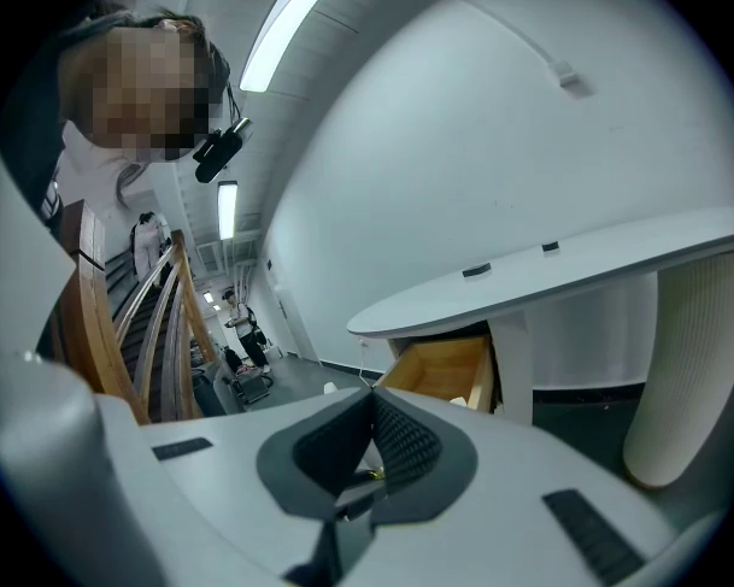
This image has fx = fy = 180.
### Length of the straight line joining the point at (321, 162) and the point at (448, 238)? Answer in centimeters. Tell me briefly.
Roughly 116.1 cm in a straight line.

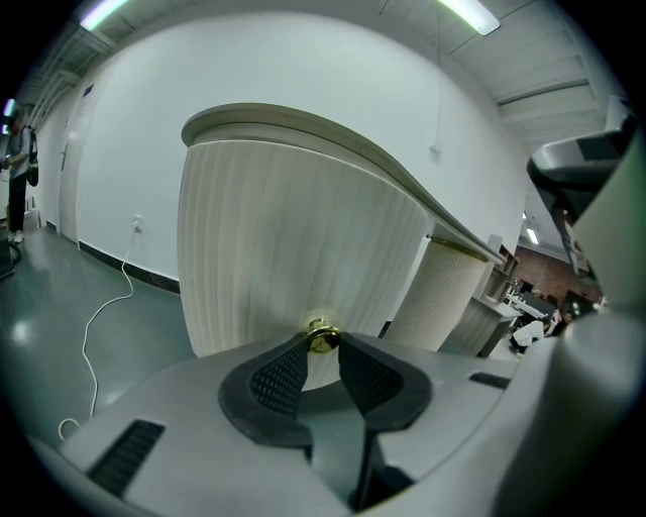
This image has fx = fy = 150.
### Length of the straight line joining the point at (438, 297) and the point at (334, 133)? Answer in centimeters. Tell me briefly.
Roughly 69.2 cm in a straight line.

